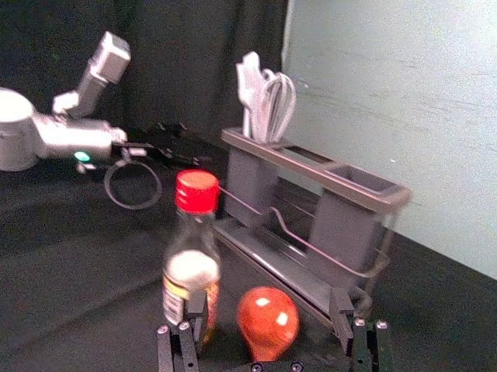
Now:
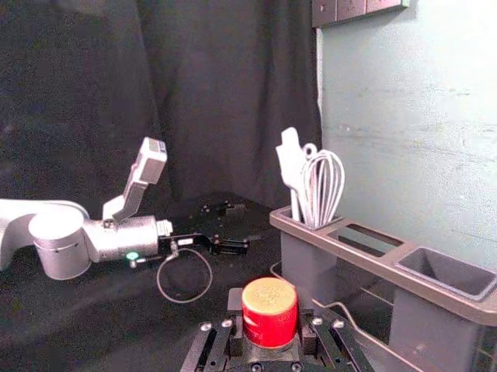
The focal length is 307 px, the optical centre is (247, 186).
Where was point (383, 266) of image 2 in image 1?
[314, 172]
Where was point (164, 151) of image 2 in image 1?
[127, 51]
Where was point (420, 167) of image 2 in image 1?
[362, 130]
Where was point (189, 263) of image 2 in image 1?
[140, 182]
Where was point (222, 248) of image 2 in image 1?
[173, 163]
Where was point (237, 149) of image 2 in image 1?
[196, 89]
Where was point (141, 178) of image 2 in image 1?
[100, 73]
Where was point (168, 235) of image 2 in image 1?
[121, 143]
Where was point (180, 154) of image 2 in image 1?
[137, 82]
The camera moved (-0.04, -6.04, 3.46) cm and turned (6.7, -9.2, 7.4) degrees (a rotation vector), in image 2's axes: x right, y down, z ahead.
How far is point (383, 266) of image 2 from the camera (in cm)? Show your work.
Same point in image 1: (314, 172)
Lens distortion: small
With the camera's turn undone = (314, 172) rotated by (-6.7, 9.2, -7.4) degrees = (368, 196)
Disparity in y = 196 - 266 = -70 px
Pixels from centre = 196 - 186 = 10 px
Depth = (focal length · move down - pixels from centre · move ahead) / disparity = (307 · (-6.04) - 10 · 3.46) / (-70) = (-1854.28 - 34.6) / (-70) = -1888.88 / (-70) = 27.0 cm
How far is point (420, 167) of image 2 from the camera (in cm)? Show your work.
Same point in image 1: (362, 130)
Lens distortion: small
With the camera's turn undone = (362, 130) rotated by (-6.7, 9.2, -7.4) degrees = (413, 145)
Disparity in y = 145 - 167 = -22 px
Pixels from centre = 145 - 186 = -41 px
Depth = (focal length · move down - pixels from centre · move ahead) / disparity = (307 · (-6.04) - (-41) · 3.46) / (-22) = (-1854.28 - (-141.86)) / (-22) = -1712.42 / (-22) = 77.8 cm
